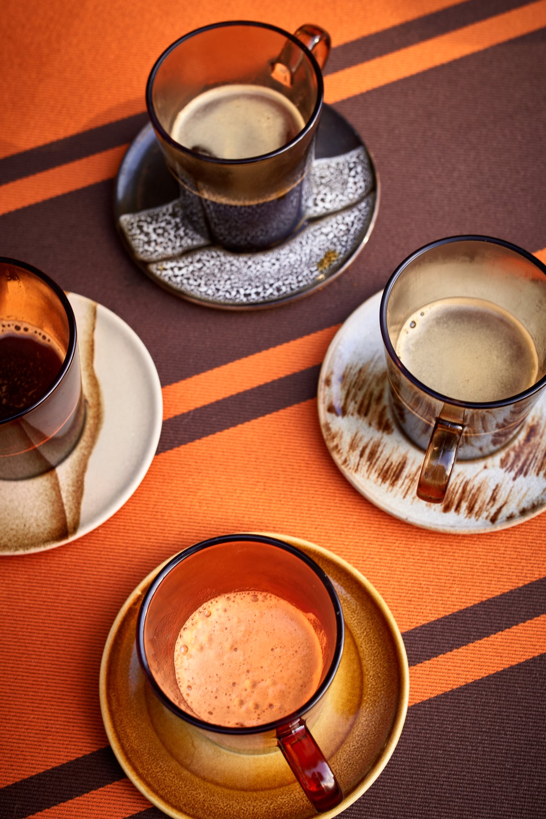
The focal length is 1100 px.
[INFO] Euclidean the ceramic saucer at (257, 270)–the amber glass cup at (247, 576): 14.0 centimetres
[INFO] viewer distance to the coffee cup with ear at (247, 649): 41.8 centimetres
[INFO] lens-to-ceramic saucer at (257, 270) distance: 48.5 centimetres
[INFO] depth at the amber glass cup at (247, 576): 42.4 centimetres
